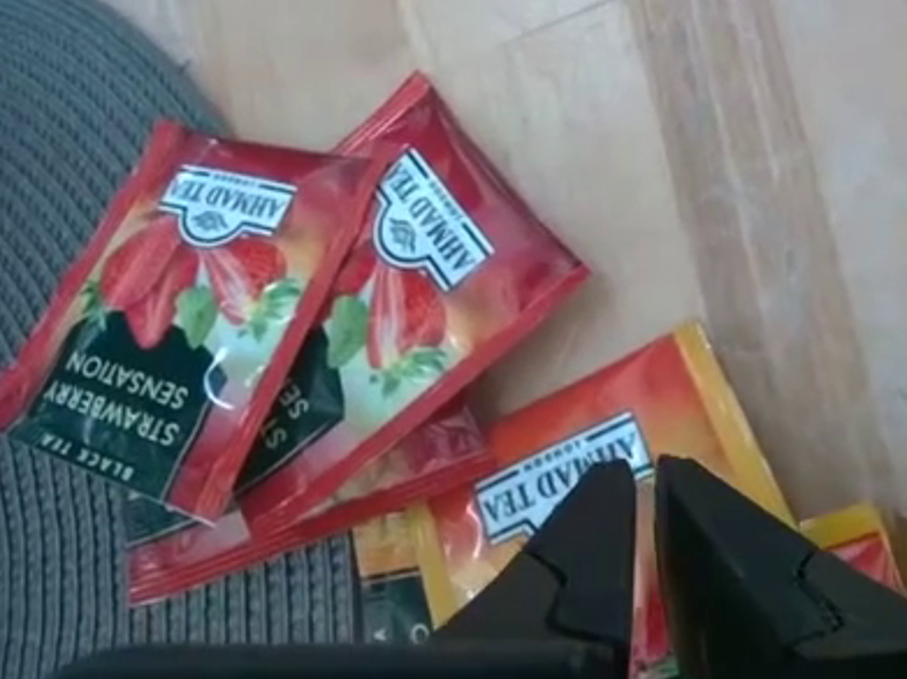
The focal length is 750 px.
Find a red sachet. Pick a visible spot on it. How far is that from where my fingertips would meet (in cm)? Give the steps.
Where the fingertips would meet: at (635, 477), depth ≈ 11.0 cm
Red sachet: at (138, 385), depth ≈ 14.4 cm
Forward = object depth - fingertip depth = 14.4 - 11.0 = 3.4 cm
Right of the fingertips ≈ -9.3 cm
Down from the fingertips ≈ -1.1 cm
Distance = sqrt(forward^2 + right^2 + down^2) = sqrt(3.4^2 + (-9.3)^2 + (-1.1)^2) = 10.0 cm
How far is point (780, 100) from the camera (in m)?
0.135
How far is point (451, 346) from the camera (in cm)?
13.5
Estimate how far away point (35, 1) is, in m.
0.200
